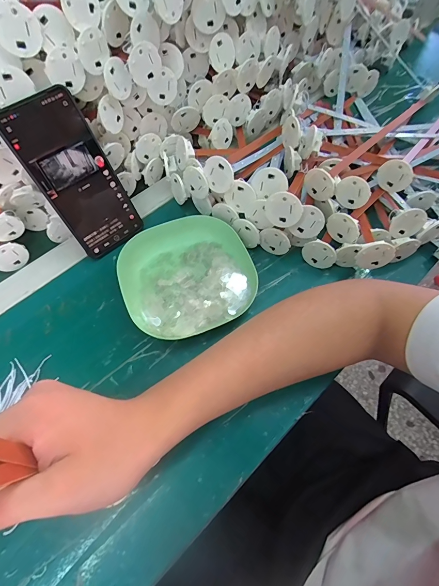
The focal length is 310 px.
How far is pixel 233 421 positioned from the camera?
302mm

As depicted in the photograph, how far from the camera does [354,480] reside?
1.448 ft

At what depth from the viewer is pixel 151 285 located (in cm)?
36.3

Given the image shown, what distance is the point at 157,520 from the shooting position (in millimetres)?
267

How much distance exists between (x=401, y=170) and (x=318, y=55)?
227 mm

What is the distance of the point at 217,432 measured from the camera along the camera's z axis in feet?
0.979

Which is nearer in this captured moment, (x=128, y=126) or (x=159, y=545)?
(x=159, y=545)

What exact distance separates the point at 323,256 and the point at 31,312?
1.104 feet

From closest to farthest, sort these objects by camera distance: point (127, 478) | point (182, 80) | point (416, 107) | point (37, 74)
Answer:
point (127, 478) → point (37, 74) → point (182, 80) → point (416, 107)

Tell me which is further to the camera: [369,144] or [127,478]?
[369,144]

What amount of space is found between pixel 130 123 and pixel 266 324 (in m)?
0.320

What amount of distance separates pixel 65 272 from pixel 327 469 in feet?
1.492

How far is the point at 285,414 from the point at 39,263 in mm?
334

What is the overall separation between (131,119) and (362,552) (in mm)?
554

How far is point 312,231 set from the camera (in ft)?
1.150

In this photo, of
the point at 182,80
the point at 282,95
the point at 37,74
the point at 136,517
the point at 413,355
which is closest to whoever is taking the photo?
the point at 413,355

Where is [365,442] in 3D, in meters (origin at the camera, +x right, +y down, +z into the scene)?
(0.216, 0.220, 0.463)

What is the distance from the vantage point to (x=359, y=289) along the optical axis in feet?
0.936

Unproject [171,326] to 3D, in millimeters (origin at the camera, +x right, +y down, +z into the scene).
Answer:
(-51, 35, 334)

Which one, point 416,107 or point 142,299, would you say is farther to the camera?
point 416,107

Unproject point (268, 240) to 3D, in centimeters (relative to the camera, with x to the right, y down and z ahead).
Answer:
(5.8, -6.2, 37.3)

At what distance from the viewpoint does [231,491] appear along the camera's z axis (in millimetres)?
275

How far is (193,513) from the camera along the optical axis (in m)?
0.269
